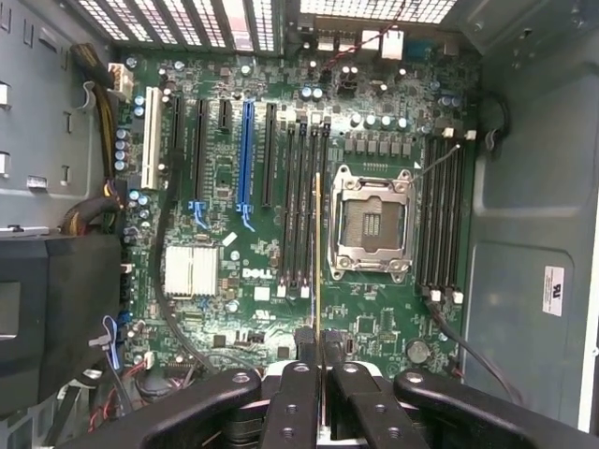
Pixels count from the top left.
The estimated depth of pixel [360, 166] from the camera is 0.332 m.
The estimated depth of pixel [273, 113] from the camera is 0.322 m.
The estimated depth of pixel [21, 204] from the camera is 0.222 m.
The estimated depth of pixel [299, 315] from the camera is 0.335 m.
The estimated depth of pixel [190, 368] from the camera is 0.331 m.
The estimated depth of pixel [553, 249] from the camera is 0.234 m.
